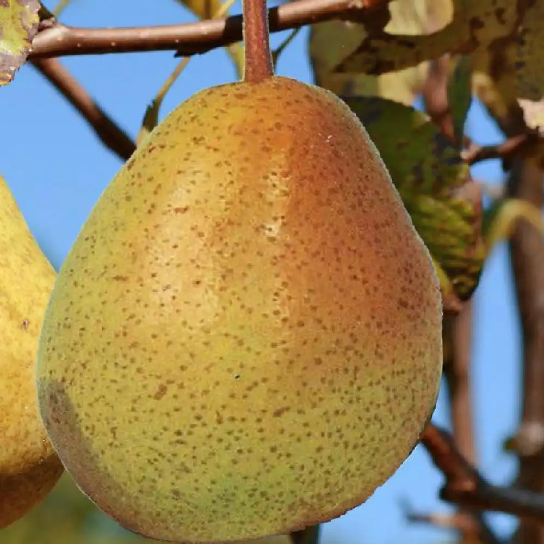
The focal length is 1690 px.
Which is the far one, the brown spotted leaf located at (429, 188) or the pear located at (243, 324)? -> brown spotted leaf
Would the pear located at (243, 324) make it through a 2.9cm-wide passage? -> No
